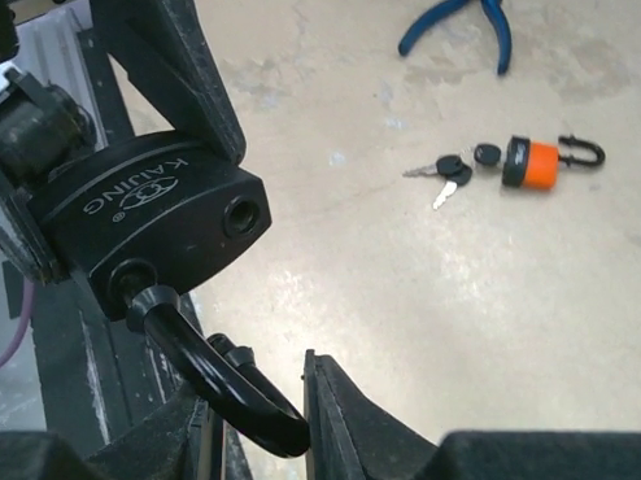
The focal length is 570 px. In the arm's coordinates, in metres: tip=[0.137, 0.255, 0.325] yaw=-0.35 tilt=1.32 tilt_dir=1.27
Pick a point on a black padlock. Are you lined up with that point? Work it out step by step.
Black padlock: pixel (153, 208)
Going straight down, the gripper lands at: (342, 471)
Offset right in the picture ≈ -0.025 m
Offset up in the picture ≈ 0.026 m
Picture right, in the arm's axes = (cos(yaw), sin(yaw)) = (cos(-0.35), sin(-0.35)) = (0.939, -0.343)
Picture up, in the arm's axes = (-sin(yaw), cos(yaw)) = (0.343, 0.939)
Move = offset right × picture right + offset up × picture up = -0.025 × (0.939, -0.343) + 0.026 × (0.343, 0.939) = (-0.015, 0.033) m
Target = tip + move = (0.137, 0.255) + (-0.015, 0.033) = (0.122, 0.288) m
Distance to move = √((-0.015)² + 0.033²) = 0.036 m
Lined up (within 0.02 m)? 0.036 ≥ 0.02, so no
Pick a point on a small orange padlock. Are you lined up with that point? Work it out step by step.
Small orange padlock: pixel (531, 162)
Going straight down, the gripper lands at: (342, 471)
Offset right in the picture ≈ 0.181 m
Offset up in the picture ≈ 0.247 m
Picture right, in the arm's axes = (cos(yaw), sin(yaw)) = (cos(-0.35), sin(-0.35)) = (0.939, -0.343)
Picture up, in the arm's axes = (-sin(yaw), cos(yaw)) = (0.343, 0.939)
Move = offset right × picture right + offset up × picture up = 0.181 × (0.939, -0.343) + 0.247 × (0.343, 0.939) = (0.255, 0.170) m
Target = tip + move = (0.137, 0.255) + (0.255, 0.170) = (0.392, 0.425) m
Distance to move = √(0.255² + 0.170²) = 0.306 m
Lined up (within 0.02 m)? 0.306 ≥ 0.02, so no
